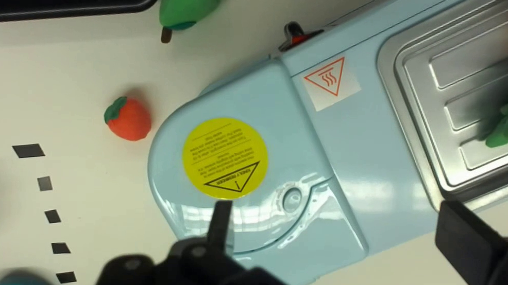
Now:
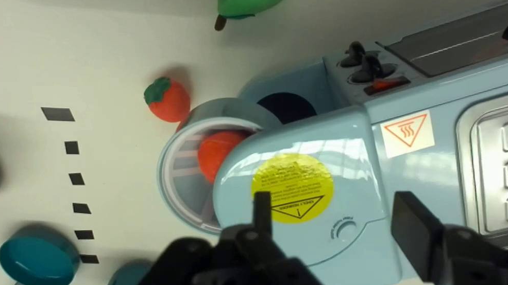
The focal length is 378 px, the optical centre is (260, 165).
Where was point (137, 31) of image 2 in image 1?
[93, 59]
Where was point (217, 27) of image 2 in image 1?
[164, 40]
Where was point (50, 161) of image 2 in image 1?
[25, 201]
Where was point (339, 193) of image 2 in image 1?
[275, 156]
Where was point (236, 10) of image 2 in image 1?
[175, 17]
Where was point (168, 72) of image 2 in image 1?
[126, 93]
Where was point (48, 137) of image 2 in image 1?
[21, 175]
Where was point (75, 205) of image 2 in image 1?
[54, 245]
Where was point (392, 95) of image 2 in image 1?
[306, 44]
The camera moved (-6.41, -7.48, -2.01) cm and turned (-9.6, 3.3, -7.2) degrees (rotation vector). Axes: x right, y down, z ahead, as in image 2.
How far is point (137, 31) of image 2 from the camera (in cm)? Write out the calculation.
In image 1: (93, 59)
Lens distortion: small
Without the rotation = (93, 59) rotated by (9.6, -3.3, 7.2) degrees = (74, -42)
Disparity in y = -42 − 31 = -73 px
Pixels from centre = -42 − 165 = -207 px
Depth = (focal length × move down − pixels from centre × move ahead) / disparity = (378 × (-7.48) − (-207) × (-2.01)) / (-73) = (-2827.44 − 416.07) / (-73) = -3243.51 / (-73) = 44.4 cm
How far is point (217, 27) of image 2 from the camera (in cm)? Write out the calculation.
In image 1: (164, 40)
Lens distortion: small
Without the rotation = (164, 40) rotated by (9.6, -3.3, 7.2) degrees = (154, -52)
Disparity in y = -52 − 27 = -79 px
Pixels from centre = -52 − 165 = -217 px
Depth = (focal length × move down − pixels from centre × move ahead) / disparity = (378 × (-7.48) − (-217) × (-2.01)) / (-79) = (-2827.44 − 436.17) / (-79) = -3263.61 / (-79) = 41.3 cm
